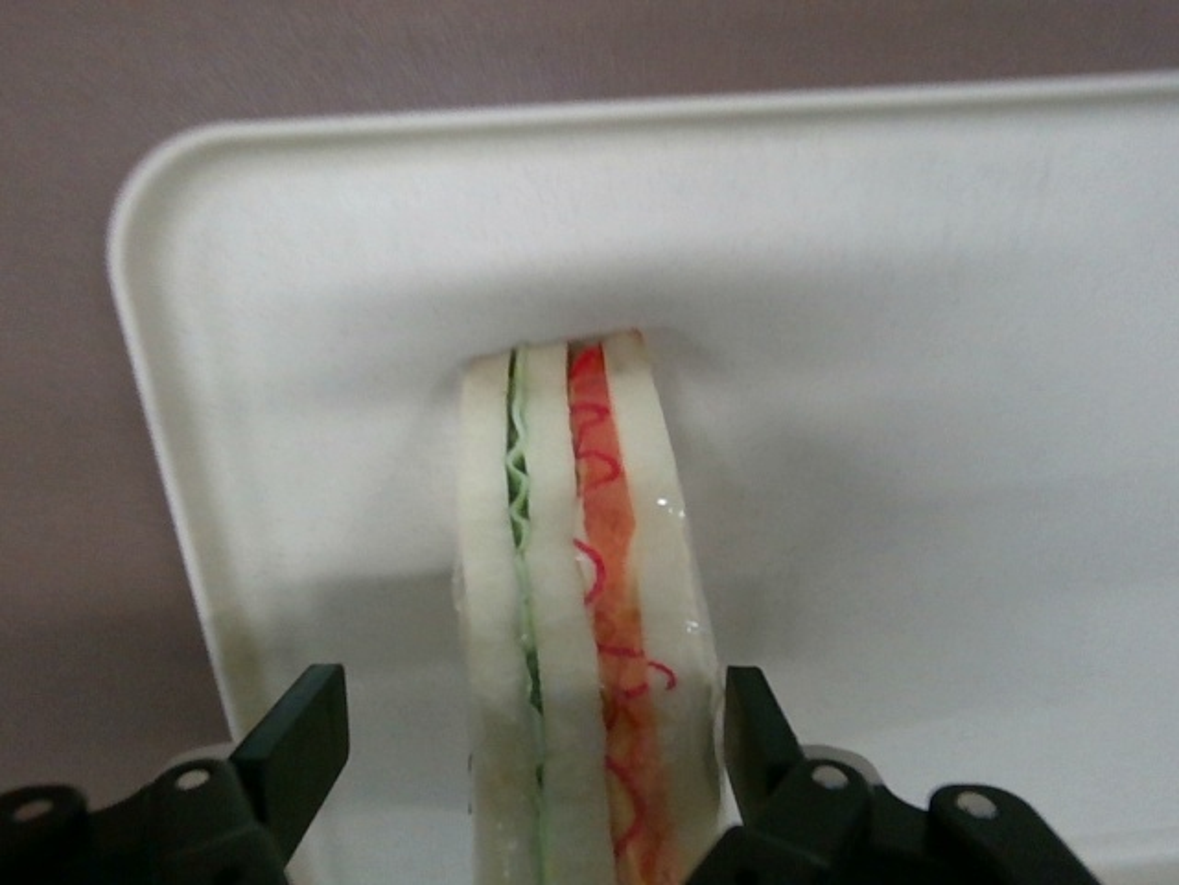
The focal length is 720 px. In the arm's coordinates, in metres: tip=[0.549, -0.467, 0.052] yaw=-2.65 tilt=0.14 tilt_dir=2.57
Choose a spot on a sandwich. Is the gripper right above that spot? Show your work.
Sandwich: at (581, 609)
Going straight down, the gripper lands at: (541, 681)
Offset right in the picture ≈ 0.009 m
Offset up in the picture ≈ 0.025 m
Picture right, in the arm's axes = (cos(yaw), sin(yaw)) = (cos(-2.65), sin(-2.65)) = (-0.882, -0.472)
Picture up, in the arm's axes = (-sin(yaw), cos(yaw)) = (0.472, -0.882)
Move = offset right · picture right + offset up · picture up = 0.009 · (-0.882, -0.472) + 0.025 · (0.472, -0.882) = (0.004, -0.026) m
Target = tip + move = (0.549, -0.467) + (0.004, -0.026) = (0.553, -0.493) m
Length of the move = √(0.004² + (-0.026)²) = 0.026 m
Lined up (within 0.02 m)? 0.026 ≥ 0.02, so no
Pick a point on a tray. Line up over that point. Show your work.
Tray: at (885, 332)
Going straight down, the gripper lands at: (541, 681)
Offset right in the picture ≈ 0.096 m
Offset up in the picture ≈ 0.072 m
Picture right, in the arm's axes = (cos(yaw), sin(yaw)) = (cos(-2.65), sin(-2.65)) = (-0.882, -0.472)
Picture up, in the arm's axes = (-sin(yaw), cos(yaw)) = (0.472, -0.882)
Move = offset right · picture right + offset up · picture up = 0.096 · (-0.882, -0.472) + 0.072 · (0.472, -0.882) = (-0.051, -0.109) m
Target = tip + move = (0.549, -0.467) + (-0.051, -0.109) = (0.498, -0.576) m
Length of the move = √((-0.051)² + (-0.109)²) = 0.120 m
Lined up already (within 0.02 m)? 0.120 ≥ 0.02, so no
